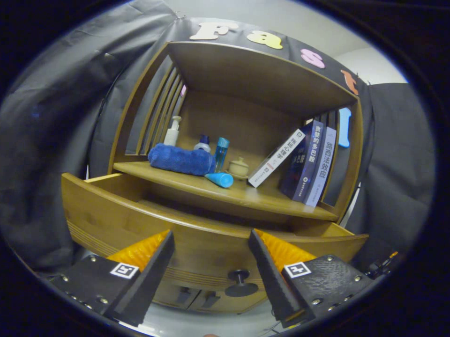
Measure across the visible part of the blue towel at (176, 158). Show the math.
True size ~ 16.7 cm
Opposite edges: (148, 154), (214, 164)
Apparent size = sqrt((214 - 148)**2 + (164 - 154)**2) = 67 px
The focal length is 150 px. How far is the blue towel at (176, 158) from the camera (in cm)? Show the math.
Distance = focal length * true size / apparent size = 150 * 16.7 / 67 = 37.4 cm
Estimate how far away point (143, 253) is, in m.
0.091
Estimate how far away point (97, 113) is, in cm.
47.5
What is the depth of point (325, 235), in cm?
28.0
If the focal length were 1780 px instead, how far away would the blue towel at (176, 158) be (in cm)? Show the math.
Distance = focal length * true size / apparent size = 1780 * 16.7 / 67 = 443.7 cm
